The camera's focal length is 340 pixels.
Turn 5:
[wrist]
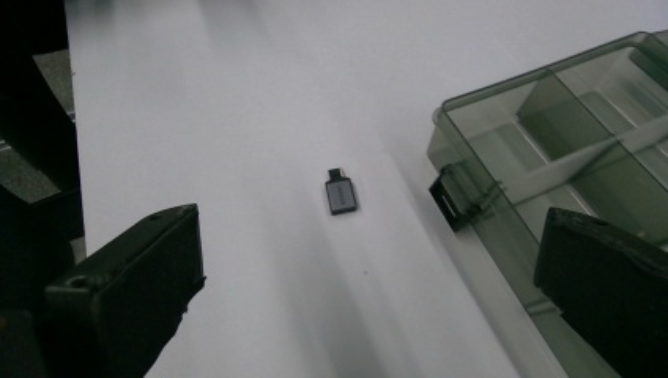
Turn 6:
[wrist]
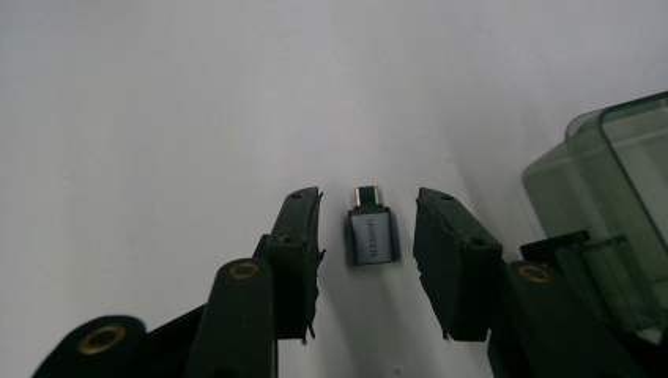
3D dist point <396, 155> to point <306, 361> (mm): 77
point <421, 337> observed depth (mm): 109
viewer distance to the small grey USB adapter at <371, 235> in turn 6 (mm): 112
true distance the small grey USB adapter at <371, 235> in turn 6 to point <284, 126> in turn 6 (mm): 53
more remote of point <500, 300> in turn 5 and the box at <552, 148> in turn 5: box at <552, 148> in turn 5
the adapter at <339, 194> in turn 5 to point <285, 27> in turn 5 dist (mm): 150
